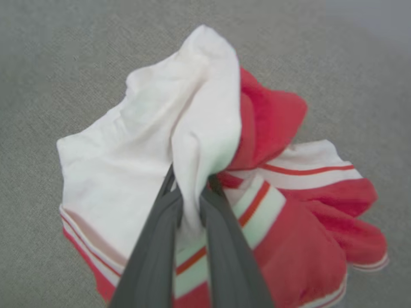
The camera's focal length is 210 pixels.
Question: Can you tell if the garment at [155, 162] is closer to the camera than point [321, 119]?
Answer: yes

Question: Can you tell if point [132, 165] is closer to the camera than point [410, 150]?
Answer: yes

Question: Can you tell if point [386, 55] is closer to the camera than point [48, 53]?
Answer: no

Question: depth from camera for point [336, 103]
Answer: 21.6 centimeters

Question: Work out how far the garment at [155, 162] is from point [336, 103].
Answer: 19.5 centimeters

